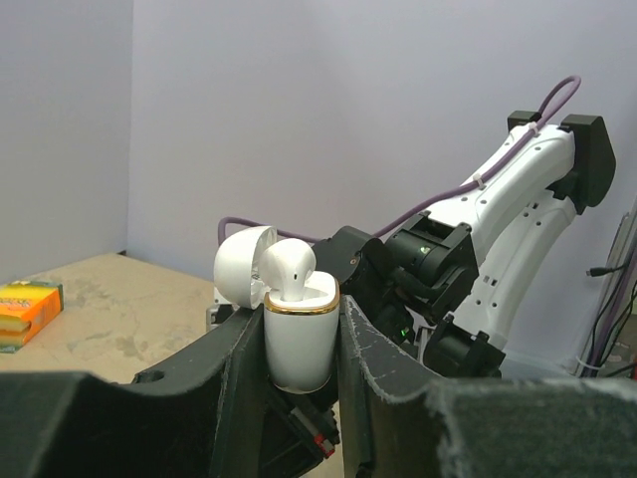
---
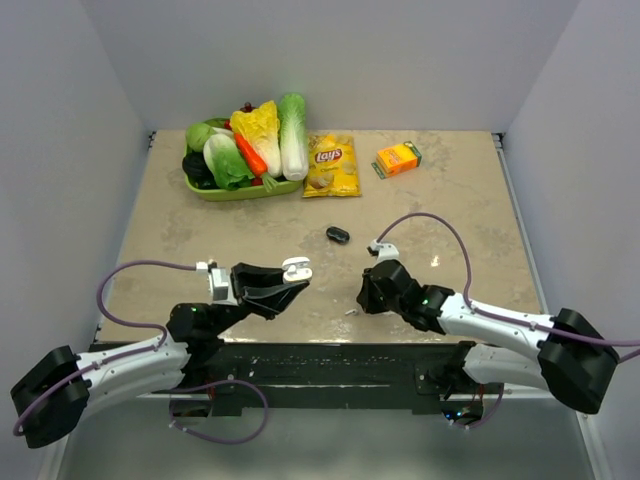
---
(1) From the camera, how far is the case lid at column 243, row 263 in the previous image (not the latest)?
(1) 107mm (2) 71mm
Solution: 1
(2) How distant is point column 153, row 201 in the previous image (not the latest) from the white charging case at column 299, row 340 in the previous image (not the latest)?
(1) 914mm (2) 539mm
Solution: 1
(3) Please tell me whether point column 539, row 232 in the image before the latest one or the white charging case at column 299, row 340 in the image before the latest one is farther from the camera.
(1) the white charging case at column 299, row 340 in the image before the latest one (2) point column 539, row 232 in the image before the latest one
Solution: 2
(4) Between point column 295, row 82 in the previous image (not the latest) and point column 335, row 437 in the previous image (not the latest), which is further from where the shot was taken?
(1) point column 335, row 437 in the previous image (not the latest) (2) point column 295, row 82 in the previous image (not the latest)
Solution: 2
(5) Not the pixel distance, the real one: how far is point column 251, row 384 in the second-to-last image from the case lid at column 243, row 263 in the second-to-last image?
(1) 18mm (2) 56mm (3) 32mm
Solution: 3
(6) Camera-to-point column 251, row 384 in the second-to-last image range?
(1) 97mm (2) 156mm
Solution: 1
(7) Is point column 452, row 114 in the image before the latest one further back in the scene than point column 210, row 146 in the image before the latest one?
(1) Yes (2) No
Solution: 2
